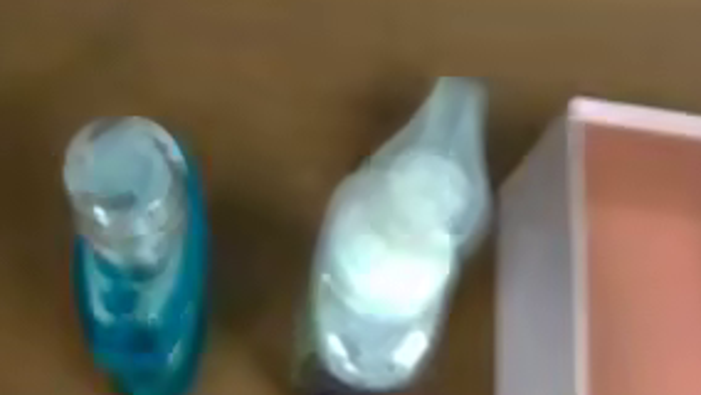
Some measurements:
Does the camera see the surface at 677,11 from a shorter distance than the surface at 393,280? no
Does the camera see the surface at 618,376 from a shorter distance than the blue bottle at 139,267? no
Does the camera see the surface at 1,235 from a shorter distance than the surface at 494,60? yes
